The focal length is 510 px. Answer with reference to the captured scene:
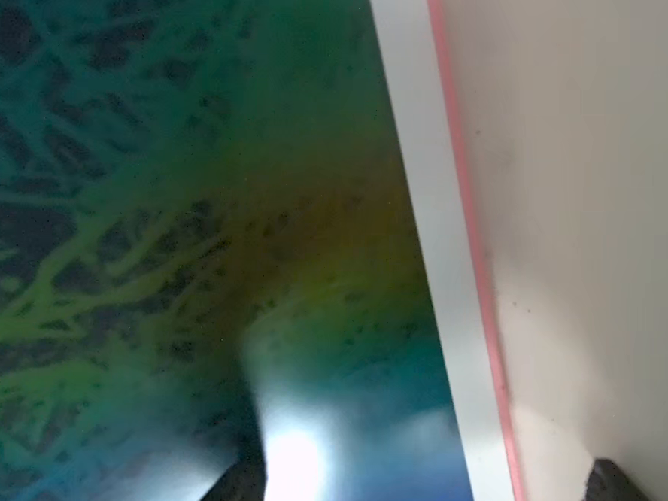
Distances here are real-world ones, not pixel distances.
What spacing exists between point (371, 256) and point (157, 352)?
4.0cm

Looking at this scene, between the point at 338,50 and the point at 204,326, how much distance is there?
5.0cm

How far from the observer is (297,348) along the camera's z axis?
0.098 metres

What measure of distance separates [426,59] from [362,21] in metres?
0.012

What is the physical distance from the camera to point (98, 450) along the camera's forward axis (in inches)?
4.00

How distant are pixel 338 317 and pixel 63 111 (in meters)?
0.053

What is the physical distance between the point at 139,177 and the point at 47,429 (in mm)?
45

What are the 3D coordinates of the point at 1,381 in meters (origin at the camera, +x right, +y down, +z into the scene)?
(-0.053, 0.020, 0.096)

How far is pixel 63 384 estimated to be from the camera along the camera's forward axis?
0.319 ft

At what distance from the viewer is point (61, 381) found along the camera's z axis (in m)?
0.097

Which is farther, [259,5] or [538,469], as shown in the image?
[538,469]

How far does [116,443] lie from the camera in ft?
0.333

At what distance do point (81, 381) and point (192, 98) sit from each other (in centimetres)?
4.9

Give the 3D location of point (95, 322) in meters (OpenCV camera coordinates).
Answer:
(-0.038, 0.011, 0.094)

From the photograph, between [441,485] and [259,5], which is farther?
[441,485]

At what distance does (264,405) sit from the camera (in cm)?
10.1

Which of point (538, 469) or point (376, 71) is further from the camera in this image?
point (538, 469)

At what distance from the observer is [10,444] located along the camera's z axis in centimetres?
10.0

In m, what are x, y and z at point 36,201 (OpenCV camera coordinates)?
(-0.044, -0.007, 0.087)

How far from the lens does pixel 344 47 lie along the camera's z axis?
0.082 metres

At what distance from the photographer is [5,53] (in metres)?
0.080
